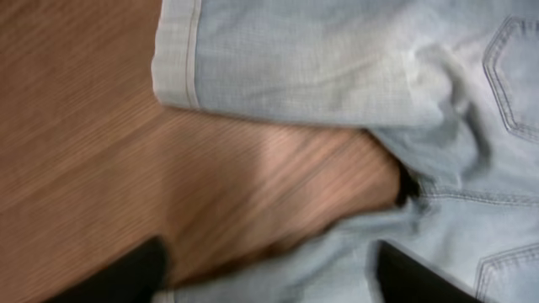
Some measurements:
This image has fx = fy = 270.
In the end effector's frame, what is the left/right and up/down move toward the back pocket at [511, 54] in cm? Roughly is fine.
25 to the right, 4 up
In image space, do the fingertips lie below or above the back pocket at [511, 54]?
below
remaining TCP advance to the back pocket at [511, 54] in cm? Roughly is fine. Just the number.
23
